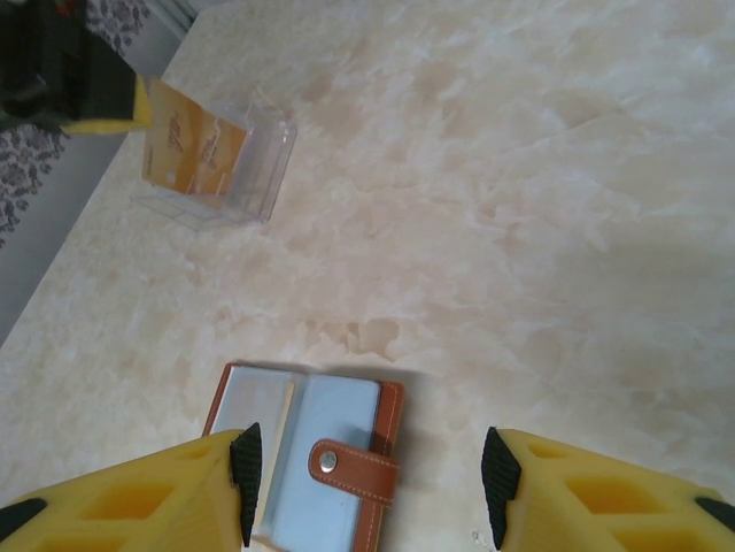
the point at column 317, row 294 behind the point at column 377, row 490 (depth) = 11.4 centimetres
camera range to the point at column 640, row 423 = 20.3 centimetres
the point at column 175, row 308 distance from lens = 41.2 centimetres
